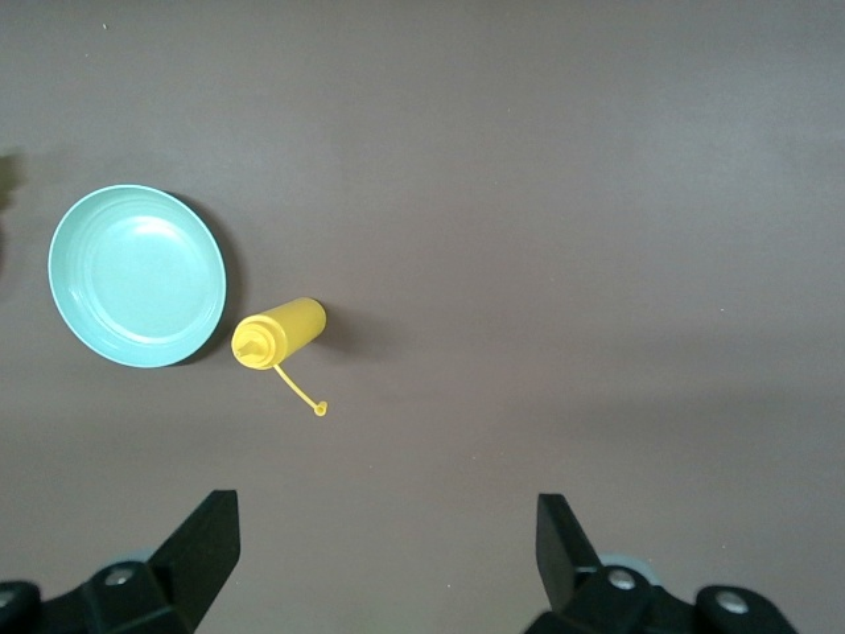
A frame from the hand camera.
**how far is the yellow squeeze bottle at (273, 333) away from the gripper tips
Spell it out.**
Twenty-nine centimetres

